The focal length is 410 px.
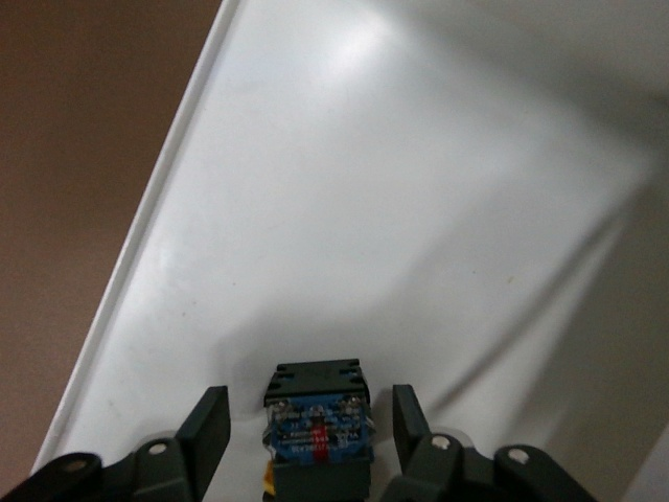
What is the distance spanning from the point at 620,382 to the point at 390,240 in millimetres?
112

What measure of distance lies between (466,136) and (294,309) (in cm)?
9.5

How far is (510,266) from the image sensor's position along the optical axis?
0.523ft

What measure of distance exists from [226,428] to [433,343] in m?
0.086

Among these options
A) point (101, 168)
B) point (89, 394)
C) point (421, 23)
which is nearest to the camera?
point (421, 23)

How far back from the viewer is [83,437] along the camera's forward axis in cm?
17.3

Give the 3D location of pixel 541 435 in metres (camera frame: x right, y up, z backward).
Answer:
(0.086, -0.076, -0.167)

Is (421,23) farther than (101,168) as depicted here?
No

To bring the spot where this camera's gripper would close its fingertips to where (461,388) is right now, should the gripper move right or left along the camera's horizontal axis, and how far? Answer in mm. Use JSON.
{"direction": "right", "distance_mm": 62}

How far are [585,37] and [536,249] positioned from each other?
8.0 cm

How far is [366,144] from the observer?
0.155m

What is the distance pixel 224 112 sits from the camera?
15.5 centimetres

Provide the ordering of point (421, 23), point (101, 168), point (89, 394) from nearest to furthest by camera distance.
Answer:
point (421, 23)
point (89, 394)
point (101, 168)

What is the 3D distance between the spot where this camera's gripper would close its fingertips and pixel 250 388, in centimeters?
2.6

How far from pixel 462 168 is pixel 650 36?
3.06 inches

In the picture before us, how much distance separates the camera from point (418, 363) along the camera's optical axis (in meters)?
0.165

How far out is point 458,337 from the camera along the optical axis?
163 millimetres

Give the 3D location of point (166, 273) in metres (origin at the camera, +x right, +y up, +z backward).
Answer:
(-0.069, -0.008, -0.162)

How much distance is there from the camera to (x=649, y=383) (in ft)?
0.539

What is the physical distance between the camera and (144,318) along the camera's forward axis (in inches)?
6.47

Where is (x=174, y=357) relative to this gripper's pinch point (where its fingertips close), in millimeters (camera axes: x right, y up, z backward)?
(-57, 17, -3)

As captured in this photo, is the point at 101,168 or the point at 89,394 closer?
the point at 89,394

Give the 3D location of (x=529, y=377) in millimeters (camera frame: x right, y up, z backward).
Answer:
(79, -51, -165)

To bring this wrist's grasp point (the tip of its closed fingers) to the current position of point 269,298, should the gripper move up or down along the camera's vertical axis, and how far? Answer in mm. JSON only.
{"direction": "up", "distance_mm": 41}

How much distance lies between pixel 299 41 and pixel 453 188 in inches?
3.18

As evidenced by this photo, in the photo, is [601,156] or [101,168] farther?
[101,168]

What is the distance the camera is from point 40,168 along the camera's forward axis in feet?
0.683
